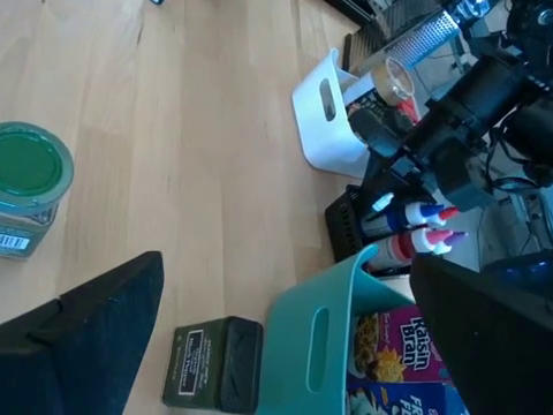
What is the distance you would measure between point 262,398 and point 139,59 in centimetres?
33.9

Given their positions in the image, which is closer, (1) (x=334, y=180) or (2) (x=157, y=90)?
(2) (x=157, y=90)

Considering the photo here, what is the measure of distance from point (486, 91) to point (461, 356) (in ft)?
1.16

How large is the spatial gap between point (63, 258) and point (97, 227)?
1.37 inches

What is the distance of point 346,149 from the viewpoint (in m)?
0.45

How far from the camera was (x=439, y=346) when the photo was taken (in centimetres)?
9.7

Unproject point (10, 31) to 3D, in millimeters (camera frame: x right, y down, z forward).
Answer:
(-219, -145, 293)

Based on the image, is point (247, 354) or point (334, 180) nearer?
point (247, 354)

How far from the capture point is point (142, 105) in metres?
0.35

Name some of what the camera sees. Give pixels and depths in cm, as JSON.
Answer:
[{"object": "dark box", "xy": [214, 363], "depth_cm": 23.8}]

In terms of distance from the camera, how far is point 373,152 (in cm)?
40.9

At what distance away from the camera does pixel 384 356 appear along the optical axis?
372 mm

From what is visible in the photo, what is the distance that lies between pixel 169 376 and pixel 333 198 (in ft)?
1.00

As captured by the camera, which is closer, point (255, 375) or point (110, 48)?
point (255, 375)

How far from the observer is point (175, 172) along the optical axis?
353mm

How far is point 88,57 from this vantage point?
0.33m

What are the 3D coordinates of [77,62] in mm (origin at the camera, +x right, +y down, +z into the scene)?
(-178, -130, 323)

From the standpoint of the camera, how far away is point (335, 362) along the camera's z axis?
0.25 m
